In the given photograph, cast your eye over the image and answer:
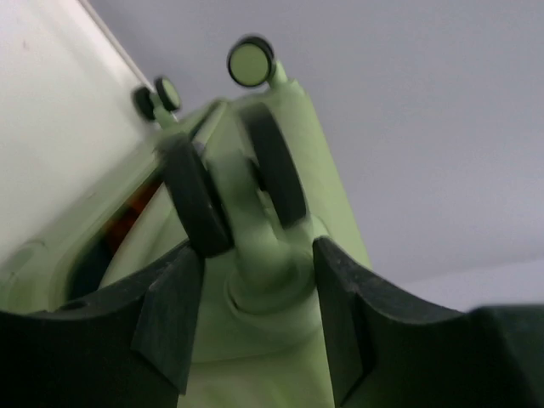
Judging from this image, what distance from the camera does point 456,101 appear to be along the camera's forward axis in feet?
1.84

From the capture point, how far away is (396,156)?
649 mm

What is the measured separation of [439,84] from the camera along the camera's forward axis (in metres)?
0.54

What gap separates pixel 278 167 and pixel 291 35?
448 millimetres

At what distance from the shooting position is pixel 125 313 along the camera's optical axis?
0.07 m

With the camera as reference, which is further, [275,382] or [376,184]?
[376,184]

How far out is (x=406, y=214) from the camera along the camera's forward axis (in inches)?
30.30

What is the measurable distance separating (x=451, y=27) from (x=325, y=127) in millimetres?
242

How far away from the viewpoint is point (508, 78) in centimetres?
52.7

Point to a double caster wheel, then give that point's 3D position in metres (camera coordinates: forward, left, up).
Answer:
(272,161), at (0.121, 0.001, 0.018)

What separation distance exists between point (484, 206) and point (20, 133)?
2.758 ft

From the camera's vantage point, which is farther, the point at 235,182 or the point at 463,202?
the point at 463,202

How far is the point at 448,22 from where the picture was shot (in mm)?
472

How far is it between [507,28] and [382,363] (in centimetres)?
60.0

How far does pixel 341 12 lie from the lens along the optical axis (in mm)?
468

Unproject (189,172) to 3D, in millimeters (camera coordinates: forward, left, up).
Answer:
(121, 32, 14)

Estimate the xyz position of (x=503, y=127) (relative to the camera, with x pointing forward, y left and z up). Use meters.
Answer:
(0.594, -0.417, 0.153)

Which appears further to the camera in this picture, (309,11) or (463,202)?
(463,202)
